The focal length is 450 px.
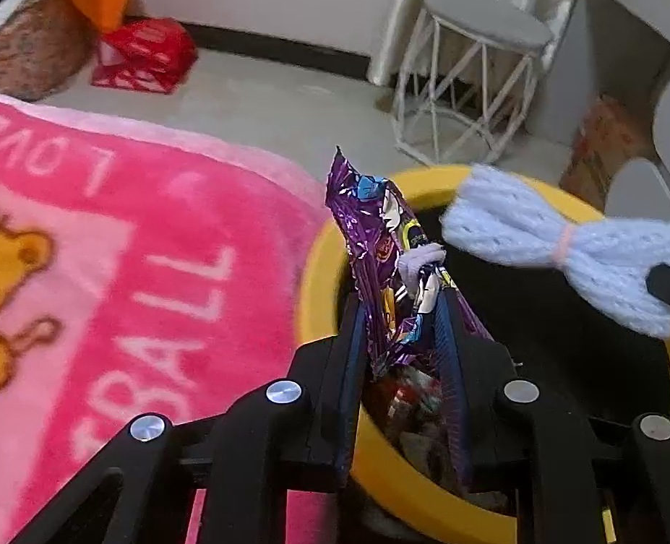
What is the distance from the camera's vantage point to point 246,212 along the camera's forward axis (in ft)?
0.918

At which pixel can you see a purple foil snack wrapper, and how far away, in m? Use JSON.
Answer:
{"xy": [378, 250], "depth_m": 0.124}

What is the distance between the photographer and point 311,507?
19.2 centimetres

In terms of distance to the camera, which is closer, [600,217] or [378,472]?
[378,472]

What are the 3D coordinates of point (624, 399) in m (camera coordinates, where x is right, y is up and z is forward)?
(0.207, -0.103, 0.270)

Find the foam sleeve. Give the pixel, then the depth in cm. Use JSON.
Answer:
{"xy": [569, 243], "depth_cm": 22.0}

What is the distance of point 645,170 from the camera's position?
2.041ft

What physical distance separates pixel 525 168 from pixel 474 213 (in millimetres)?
1154

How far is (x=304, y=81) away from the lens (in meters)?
1.378

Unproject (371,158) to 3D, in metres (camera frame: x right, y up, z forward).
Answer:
(0.095, 0.305, 1.171)

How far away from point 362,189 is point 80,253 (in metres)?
0.205

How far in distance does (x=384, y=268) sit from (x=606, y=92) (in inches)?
57.90

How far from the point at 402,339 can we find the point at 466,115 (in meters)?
1.364

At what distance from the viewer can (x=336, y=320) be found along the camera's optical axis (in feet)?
0.730

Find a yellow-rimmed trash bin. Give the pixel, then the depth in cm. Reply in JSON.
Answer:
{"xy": [324, 279], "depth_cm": 22.9}

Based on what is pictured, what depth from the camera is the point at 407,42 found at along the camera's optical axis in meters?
1.058

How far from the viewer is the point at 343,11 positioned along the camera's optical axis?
124.4 cm

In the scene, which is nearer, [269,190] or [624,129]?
[269,190]

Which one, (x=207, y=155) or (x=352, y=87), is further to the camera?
(x=352, y=87)

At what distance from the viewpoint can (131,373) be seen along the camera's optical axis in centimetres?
20.4
